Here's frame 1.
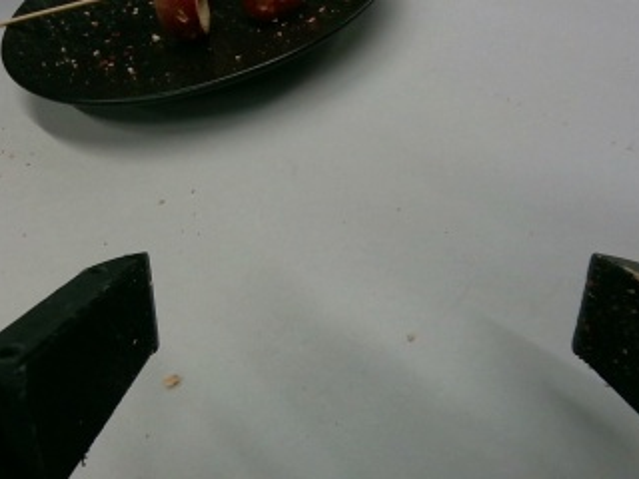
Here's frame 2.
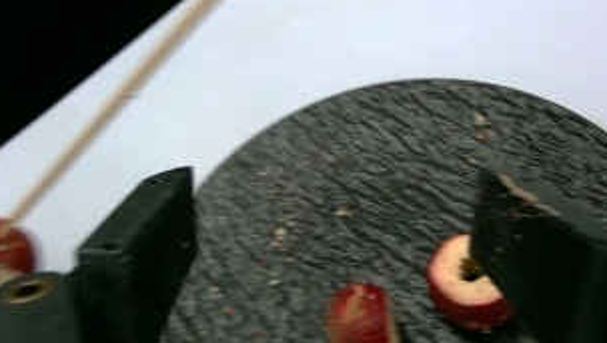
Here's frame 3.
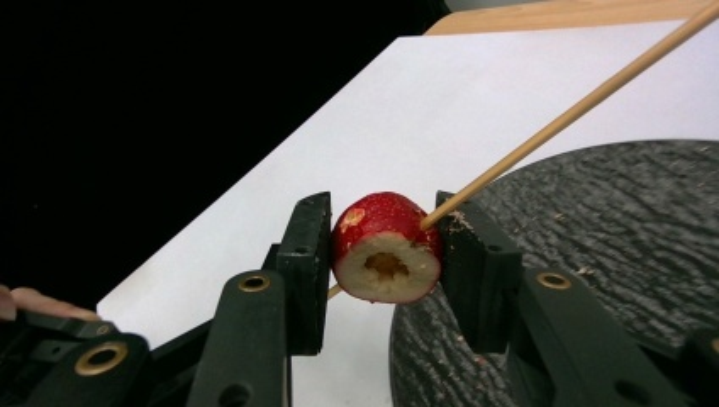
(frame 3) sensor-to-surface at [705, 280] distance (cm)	15.1
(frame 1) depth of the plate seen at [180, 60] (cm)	20.2
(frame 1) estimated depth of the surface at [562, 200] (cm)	14.0
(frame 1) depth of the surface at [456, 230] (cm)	14.0
